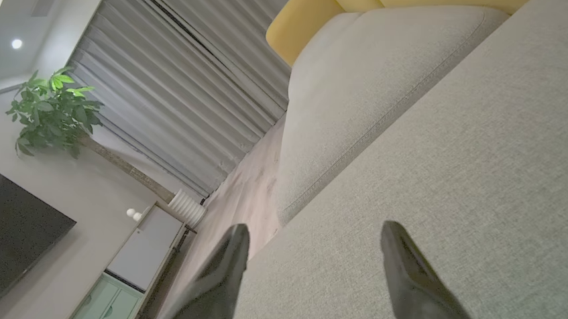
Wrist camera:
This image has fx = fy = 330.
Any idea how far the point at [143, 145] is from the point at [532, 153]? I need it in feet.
Just about 14.3 feet.
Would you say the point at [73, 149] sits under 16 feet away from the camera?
Yes
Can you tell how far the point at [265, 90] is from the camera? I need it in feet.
It's roughly 12.6 feet from the lens.
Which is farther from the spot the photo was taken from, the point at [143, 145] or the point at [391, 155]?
The point at [143, 145], I'd say.
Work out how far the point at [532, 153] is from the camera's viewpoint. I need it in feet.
0.7 feet, roughly.
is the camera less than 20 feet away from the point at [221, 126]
Yes
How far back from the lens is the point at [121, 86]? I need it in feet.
About 12.9 feet.
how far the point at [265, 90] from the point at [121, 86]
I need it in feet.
I'd say 5.2 feet.
